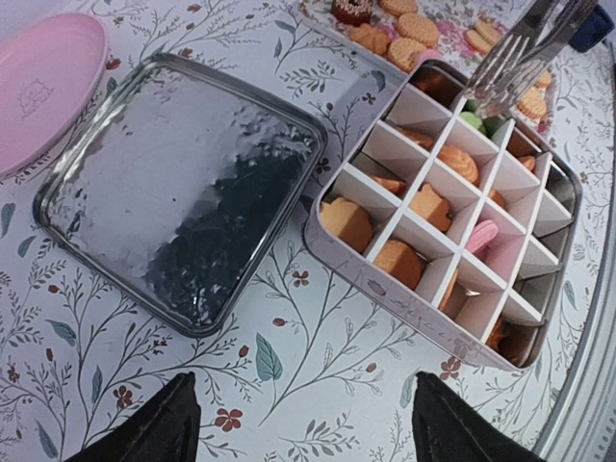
[request] Would shifting the gripper to the right, as the camera sees it, shrink its sideways misalignment with the lid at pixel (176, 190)?
[reply] No
[request] If the image centre were the origin and the x-axis pointed left, would the lid's x value be negative or positive?
[reply] Positive
